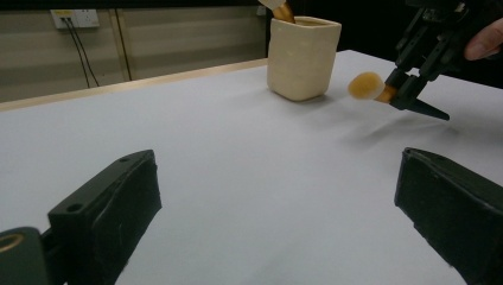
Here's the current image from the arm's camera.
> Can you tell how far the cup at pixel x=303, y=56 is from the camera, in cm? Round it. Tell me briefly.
The cup at pixel x=303, y=56 sits 35 cm from the camera.
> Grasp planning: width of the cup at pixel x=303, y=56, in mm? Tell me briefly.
A grasp on the cup at pixel x=303, y=56 requires a jaw opening of about 99 mm.
